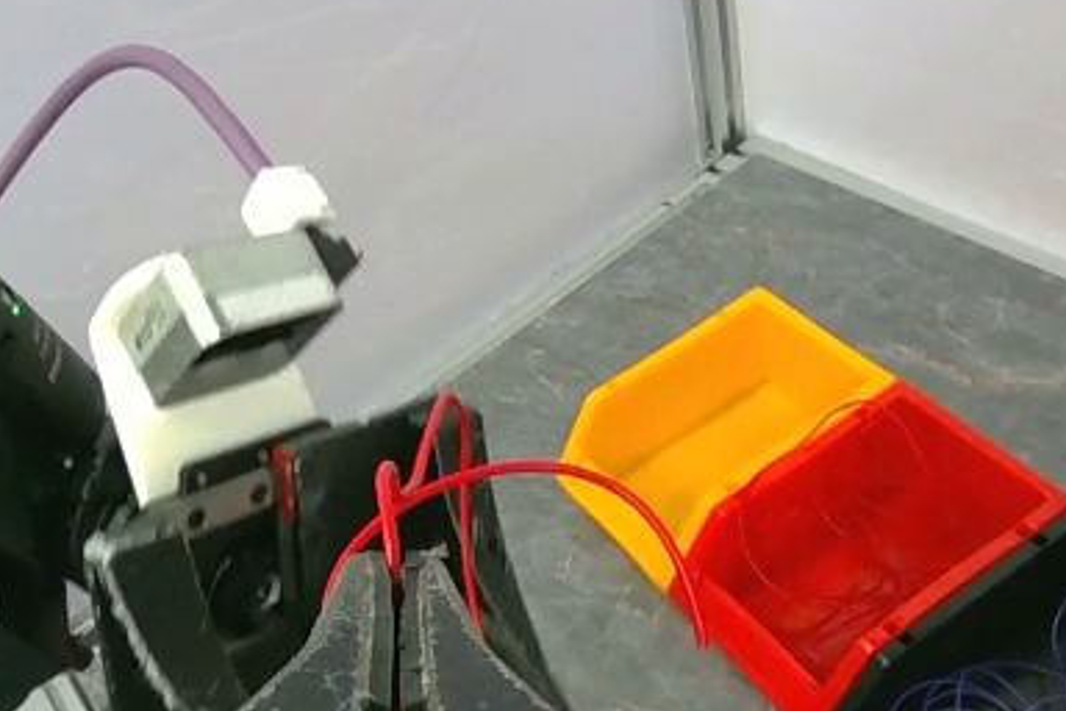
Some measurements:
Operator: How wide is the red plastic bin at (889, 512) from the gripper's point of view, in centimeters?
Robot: 11.6 centimeters
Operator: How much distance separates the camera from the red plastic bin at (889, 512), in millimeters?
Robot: 657 millimeters
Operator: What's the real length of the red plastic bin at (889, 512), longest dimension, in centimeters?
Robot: 18.2 centimeters
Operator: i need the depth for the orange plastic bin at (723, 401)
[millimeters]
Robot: 744 millimeters
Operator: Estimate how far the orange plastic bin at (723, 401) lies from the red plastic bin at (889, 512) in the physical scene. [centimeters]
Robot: 13.7 centimeters
